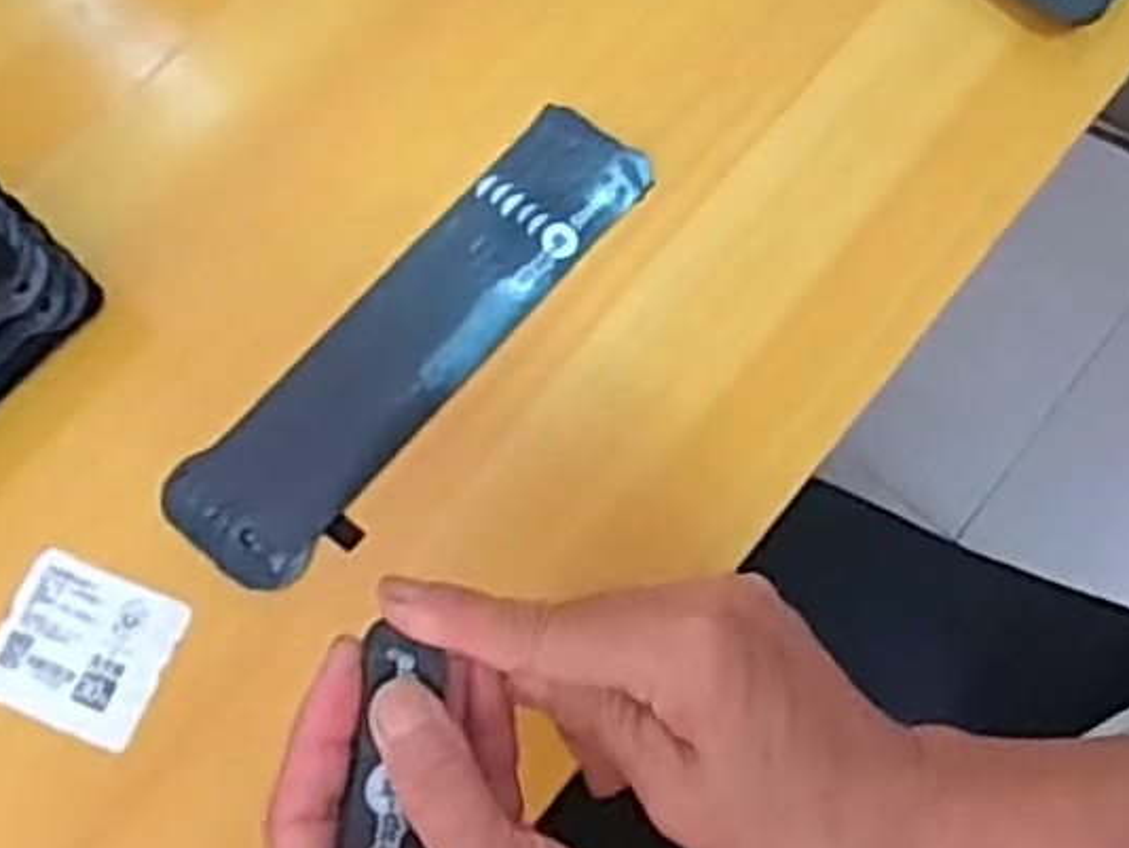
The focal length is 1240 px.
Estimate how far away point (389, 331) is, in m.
0.442
